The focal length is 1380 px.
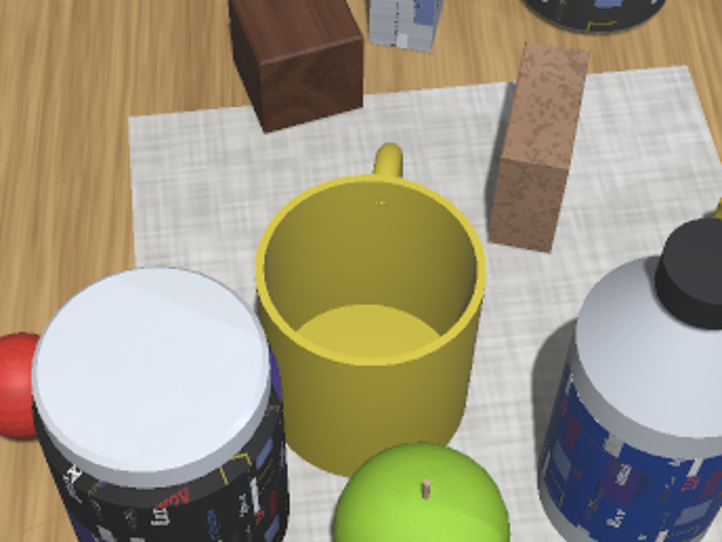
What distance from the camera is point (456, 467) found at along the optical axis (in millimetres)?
462

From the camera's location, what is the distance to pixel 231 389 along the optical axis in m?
0.409

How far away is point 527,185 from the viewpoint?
1.775ft

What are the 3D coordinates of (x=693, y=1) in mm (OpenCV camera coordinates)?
(156, -126, 658)

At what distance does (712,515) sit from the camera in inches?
18.91

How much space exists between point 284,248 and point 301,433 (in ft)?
0.223

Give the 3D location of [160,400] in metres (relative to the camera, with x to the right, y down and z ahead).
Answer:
(-0.059, 0.038, 0.407)

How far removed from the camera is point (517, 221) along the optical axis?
0.561m

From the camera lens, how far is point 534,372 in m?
0.543

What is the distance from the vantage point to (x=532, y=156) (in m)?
0.530

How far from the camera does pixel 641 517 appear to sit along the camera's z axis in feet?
1.517
